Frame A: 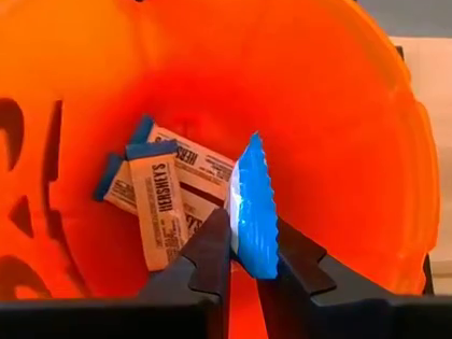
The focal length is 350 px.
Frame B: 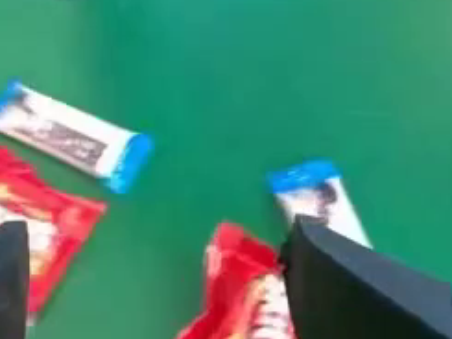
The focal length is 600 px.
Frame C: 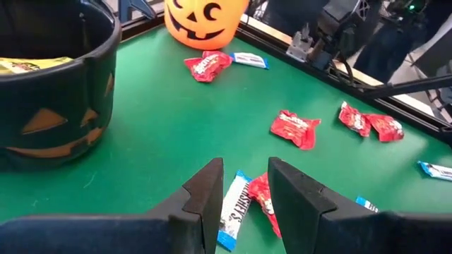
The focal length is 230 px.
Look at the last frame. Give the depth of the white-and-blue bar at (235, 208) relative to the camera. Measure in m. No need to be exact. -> 0.26 m
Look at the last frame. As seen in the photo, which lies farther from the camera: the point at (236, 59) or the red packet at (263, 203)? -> The point at (236, 59)
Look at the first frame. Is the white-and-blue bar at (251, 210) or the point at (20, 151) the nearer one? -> The white-and-blue bar at (251, 210)
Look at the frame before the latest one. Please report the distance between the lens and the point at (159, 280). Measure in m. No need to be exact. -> 0.27 m
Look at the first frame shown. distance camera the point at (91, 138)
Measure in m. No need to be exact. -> 0.21 m
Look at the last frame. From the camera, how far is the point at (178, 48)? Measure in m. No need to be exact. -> 0.46 m
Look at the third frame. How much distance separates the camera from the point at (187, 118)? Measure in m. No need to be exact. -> 0.34 m
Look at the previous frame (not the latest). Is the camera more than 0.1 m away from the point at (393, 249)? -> Yes
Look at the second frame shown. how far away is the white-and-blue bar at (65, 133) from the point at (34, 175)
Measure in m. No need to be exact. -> 0.03 m
